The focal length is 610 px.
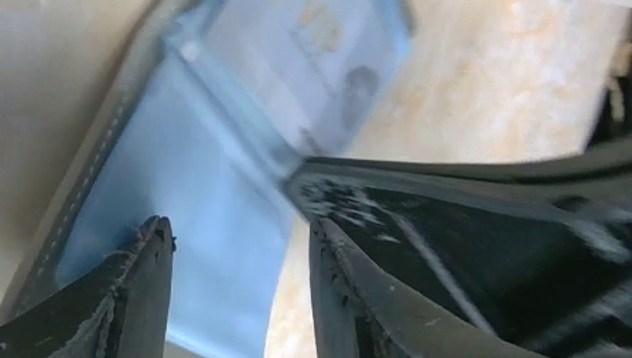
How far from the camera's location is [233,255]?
18.2cm

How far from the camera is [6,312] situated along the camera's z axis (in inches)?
5.00

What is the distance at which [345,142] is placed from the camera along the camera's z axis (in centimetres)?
21.6

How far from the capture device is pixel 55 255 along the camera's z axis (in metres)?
0.126

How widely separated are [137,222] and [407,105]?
0.162m

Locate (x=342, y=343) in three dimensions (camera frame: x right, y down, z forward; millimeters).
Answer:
(4, 25, 98)

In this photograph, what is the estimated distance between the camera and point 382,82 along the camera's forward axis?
223 mm

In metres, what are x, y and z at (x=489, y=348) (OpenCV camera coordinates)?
(0.020, 0.019, 0.074)

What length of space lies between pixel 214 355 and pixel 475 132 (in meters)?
0.238

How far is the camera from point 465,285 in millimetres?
181

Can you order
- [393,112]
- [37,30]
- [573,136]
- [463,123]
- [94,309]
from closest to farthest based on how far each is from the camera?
[94,309]
[37,30]
[393,112]
[463,123]
[573,136]

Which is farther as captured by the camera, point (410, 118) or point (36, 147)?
point (410, 118)

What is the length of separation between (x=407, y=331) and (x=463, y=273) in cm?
10.5

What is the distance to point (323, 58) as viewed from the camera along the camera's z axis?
18.7 centimetres

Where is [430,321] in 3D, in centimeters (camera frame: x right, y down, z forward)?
(1.5, 1.9, 8.7)

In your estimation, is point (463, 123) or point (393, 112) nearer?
point (393, 112)

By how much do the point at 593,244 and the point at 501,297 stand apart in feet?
0.096

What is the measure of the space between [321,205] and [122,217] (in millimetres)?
69

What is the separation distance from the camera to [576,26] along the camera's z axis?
0.457 metres

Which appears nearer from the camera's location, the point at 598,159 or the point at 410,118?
the point at 598,159

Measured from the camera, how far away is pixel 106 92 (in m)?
0.139

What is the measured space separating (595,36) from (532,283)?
405 mm

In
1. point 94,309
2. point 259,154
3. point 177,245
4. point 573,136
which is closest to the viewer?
point 94,309
